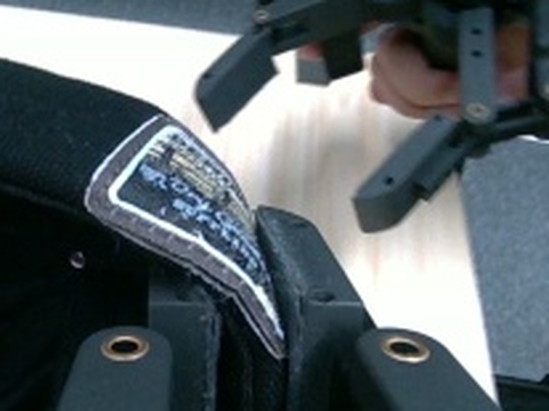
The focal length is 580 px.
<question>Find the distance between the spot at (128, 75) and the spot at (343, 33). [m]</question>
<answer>0.165m.</answer>
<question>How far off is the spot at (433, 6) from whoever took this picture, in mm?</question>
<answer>224mm.</answer>
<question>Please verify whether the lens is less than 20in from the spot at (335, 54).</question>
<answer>Yep.</answer>
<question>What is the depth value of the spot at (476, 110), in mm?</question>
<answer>193mm.</answer>
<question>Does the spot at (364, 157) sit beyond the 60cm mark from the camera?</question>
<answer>Nope.</answer>
